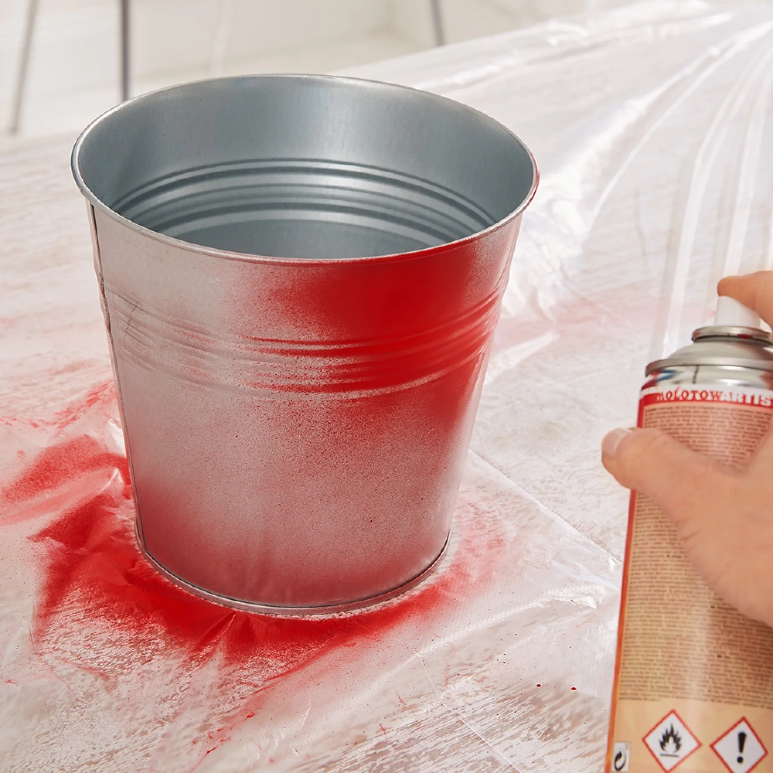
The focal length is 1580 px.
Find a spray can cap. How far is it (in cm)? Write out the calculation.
Location: (734, 314)
Opposite edges: (717, 307), (759, 323)
Span in pixels = √((759 - 717)² + (323 - 307)²) = 45 px
Real span ≈ 1.6 cm
Distance from the camera = focal length · real span / span in pixels = 1580 · 1.6 / 45 = 56.2 cm
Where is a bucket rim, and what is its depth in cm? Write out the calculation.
Location: (283, 259)
Opposite edges: (74, 174), (538, 178)
Span in pixels = √((538 - 74)² + (178 - 174)²) = 464 px
Real span ≈ 17.7 cm
Distance from the camera = focal length · real span / span in pixels = 1580 · 17.7 / 464 = 60.3 cm
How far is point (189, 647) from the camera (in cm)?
67.2
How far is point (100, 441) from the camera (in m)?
0.795
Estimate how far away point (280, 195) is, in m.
0.766
